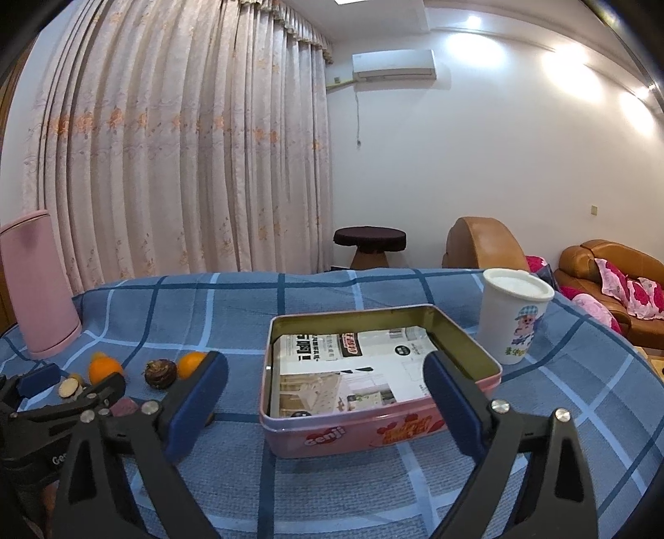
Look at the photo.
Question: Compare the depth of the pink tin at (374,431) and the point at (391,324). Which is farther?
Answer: the point at (391,324)

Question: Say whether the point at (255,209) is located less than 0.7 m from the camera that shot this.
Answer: no

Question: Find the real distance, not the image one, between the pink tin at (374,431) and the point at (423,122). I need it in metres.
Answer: 2.54 m

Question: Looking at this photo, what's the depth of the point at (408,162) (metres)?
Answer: 2.12 m

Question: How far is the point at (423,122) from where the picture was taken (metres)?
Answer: 1.90 m

